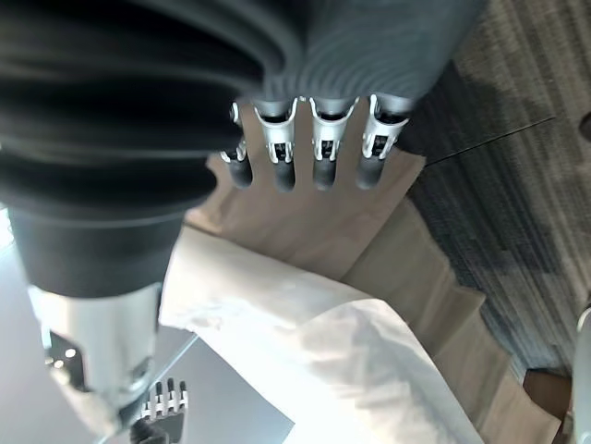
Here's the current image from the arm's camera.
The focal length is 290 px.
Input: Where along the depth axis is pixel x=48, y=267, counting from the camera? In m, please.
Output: 0.065 metres.
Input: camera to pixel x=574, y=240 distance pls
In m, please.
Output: 0.611 metres.
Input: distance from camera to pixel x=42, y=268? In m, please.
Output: 0.065 metres.
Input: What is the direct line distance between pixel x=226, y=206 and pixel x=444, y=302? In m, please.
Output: 0.450 metres.
